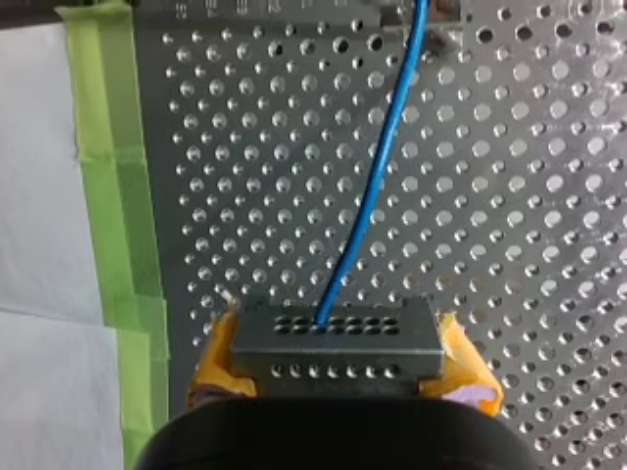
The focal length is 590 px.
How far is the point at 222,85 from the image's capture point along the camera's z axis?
1.216 feet

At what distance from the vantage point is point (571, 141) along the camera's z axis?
0.321m

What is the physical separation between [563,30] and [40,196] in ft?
1.166

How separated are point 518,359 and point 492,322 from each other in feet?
0.091

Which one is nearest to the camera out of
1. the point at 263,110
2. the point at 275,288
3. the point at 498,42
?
the point at 498,42

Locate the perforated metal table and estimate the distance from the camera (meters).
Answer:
(577,214), 0.328 meters

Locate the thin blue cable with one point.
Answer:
(371, 185)

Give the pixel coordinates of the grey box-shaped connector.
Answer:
[336, 331]

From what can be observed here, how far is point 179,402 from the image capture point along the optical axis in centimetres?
43.2

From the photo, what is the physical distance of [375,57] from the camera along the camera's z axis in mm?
341

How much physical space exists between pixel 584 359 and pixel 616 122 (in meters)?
0.137

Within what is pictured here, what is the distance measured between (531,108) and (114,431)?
376 mm

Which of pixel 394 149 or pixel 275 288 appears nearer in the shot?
pixel 394 149

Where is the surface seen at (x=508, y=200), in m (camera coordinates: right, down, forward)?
(0.112, -0.020, 0.336)

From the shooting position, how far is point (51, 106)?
409 millimetres

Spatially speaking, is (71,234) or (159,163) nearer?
(159,163)

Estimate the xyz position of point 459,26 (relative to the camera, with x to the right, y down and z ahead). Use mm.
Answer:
(80, -114, 324)

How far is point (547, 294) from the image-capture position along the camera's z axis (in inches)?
13.45

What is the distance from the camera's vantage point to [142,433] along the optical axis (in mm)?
447

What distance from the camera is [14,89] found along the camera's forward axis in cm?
41.5
